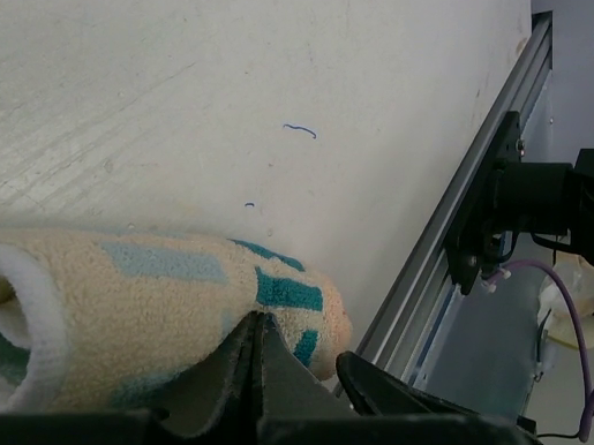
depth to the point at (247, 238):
7.0 inches.
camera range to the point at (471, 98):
15.1 inches.
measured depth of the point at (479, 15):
14.8 inches.
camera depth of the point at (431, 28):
12.0 inches.
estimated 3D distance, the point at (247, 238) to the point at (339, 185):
2.8 inches.
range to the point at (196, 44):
5.9 inches.
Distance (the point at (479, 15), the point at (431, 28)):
4.0 inches.
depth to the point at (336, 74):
8.6 inches.
